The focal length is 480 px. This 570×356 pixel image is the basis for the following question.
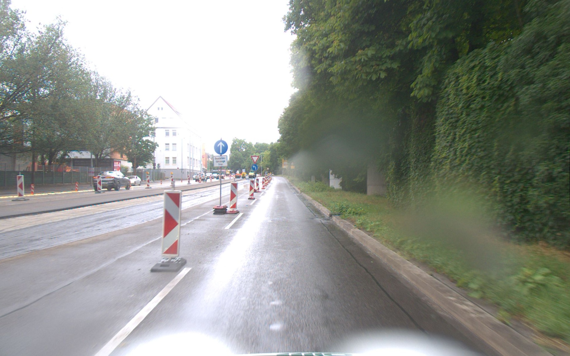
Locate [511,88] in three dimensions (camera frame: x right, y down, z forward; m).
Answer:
(4.64, -1.73, 10.02)

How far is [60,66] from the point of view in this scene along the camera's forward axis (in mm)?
43518

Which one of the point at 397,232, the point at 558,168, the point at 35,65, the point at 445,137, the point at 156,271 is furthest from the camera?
the point at 35,65

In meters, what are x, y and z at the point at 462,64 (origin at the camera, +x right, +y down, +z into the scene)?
(4.01, -2.44, 11.11)

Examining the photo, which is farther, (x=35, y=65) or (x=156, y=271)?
(x=35, y=65)

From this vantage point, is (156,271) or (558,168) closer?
(156,271)

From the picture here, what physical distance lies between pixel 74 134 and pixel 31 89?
6.52m

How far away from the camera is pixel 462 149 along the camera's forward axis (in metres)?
11.1

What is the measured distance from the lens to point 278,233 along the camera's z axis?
43.8 feet

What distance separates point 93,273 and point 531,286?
6271 millimetres

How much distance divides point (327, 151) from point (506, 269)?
3819 centimetres

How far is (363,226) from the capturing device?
526 inches

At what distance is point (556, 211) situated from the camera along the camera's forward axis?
28.0 feet

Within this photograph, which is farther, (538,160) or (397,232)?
(397,232)

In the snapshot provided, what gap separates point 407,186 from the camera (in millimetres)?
20291

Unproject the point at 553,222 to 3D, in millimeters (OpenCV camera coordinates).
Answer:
(4888, 844, 8870)

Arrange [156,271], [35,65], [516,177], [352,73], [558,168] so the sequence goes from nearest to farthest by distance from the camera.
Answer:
1. [156,271]
2. [558,168]
3. [516,177]
4. [352,73]
5. [35,65]

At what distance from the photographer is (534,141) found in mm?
8881

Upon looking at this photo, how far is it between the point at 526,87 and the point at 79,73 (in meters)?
45.0

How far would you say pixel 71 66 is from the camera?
1853 inches

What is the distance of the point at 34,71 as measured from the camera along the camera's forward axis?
137 ft

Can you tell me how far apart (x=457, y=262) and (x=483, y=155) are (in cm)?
400

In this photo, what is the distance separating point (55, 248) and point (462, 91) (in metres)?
9.76
